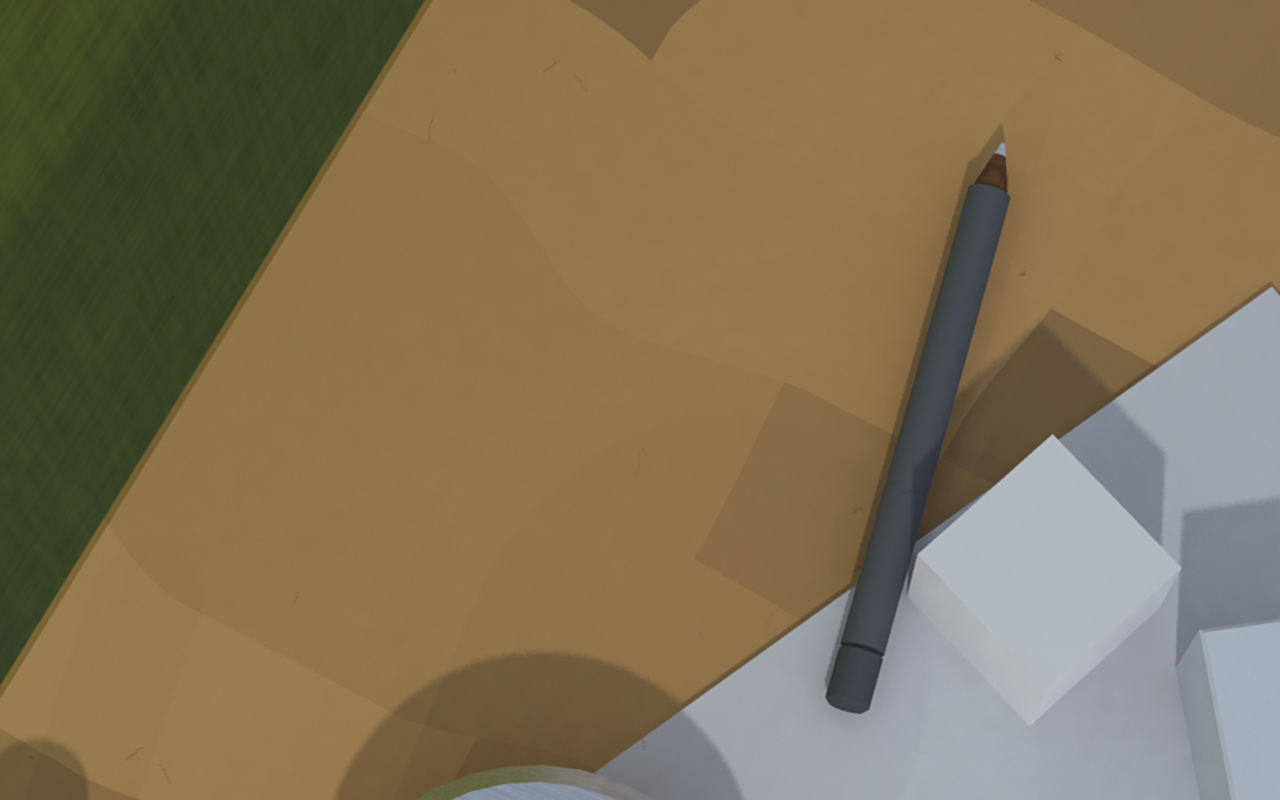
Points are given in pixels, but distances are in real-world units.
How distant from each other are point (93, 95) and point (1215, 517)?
0.489 meters

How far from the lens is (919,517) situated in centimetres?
72.5

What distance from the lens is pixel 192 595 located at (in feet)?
2.400

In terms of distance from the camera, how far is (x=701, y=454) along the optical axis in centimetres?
73.8

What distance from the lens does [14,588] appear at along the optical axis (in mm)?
1291

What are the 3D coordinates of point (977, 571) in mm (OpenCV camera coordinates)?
(65, 33, 692)

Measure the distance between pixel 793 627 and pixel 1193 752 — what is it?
0.274 ft

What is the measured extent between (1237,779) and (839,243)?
145 mm

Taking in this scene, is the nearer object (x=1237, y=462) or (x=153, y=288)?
(x=1237, y=462)

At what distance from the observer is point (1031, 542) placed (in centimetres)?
69.3

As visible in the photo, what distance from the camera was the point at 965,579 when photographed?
0.691 metres

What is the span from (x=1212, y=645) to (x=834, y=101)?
14.9 centimetres

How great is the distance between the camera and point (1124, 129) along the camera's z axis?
0.757 meters

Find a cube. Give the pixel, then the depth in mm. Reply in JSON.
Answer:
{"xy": [1041, 579], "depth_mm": 691}

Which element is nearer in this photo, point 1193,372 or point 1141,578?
point 1141,578

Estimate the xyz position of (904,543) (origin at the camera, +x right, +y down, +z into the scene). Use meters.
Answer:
(0.053, 0.029, 0.722)

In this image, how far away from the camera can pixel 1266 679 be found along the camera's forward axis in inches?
26.92
